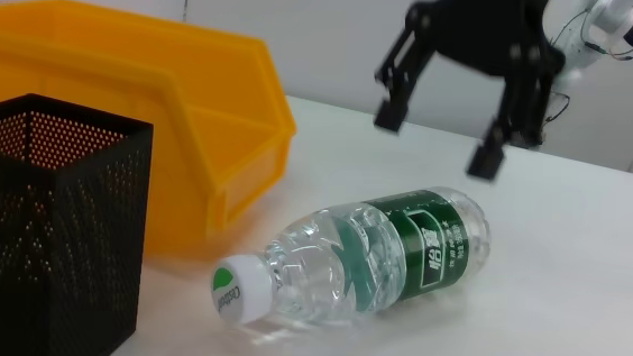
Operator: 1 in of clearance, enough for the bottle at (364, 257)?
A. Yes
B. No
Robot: B
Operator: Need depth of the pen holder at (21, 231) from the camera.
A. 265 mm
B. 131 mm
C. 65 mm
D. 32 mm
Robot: A
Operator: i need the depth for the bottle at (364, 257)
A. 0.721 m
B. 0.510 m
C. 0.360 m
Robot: C
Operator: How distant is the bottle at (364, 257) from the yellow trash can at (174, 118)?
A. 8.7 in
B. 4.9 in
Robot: B
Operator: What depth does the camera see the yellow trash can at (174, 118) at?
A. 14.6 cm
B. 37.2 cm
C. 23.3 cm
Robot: B
